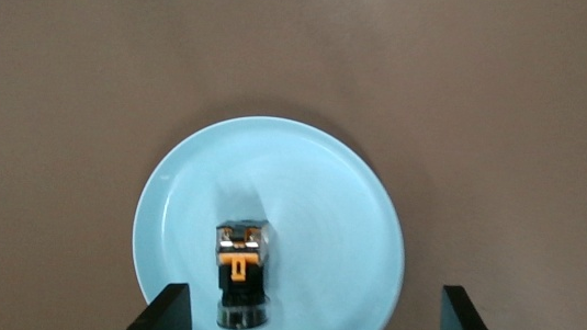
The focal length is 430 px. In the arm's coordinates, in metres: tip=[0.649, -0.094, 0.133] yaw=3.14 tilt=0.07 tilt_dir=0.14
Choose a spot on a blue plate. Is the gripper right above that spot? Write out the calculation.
Blue plate: at (277, 170)
Spot straight below the gripper: (340, 220)
Gap right in the image ≈ -0.044 m
Gap up in the image ≈ 0.035 m
Image right, in the arm's axes = (cos(yaw), sin(yaw)) = (cos(3.14), sin(3.14)) = (-1.000, 0.002)
Image up, in the arm's axes = (-sin(yaw), cos(yaw)) = (-0.002, -1.000)
Move = gap right * image right + gap up * image up = -0.044 * (-1.000, 0.002) + 0.035 * (-0.002, -1.000) = (0.044, -0.035) m
New position = tip + move = (0.649, -0.094) + (0.044, -0.035) = (0.693, -0.129) m
Length of the move = sqrt(0.044^2 + (-0.035)^2) = 0.056 m
Lined up (within 0.02 m)? 0.056 >= 0.02, so no
